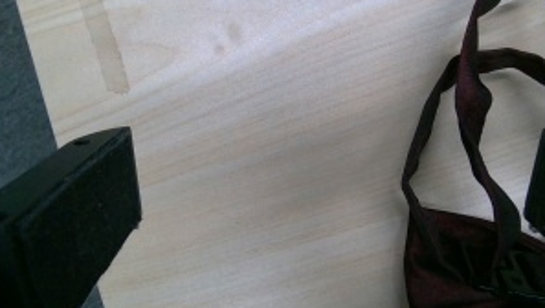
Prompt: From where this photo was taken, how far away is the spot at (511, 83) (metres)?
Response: Approximately 0.143 m.

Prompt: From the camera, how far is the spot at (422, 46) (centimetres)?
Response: Approximately 14.8 cm.

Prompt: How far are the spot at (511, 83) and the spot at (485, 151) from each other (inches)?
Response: Approximately 1.1 in.

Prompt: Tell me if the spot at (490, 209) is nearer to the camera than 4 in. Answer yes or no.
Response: No.

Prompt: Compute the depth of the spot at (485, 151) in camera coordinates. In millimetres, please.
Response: Approximately 144 mm.

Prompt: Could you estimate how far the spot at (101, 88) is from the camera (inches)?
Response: Approximately 6.6 in.

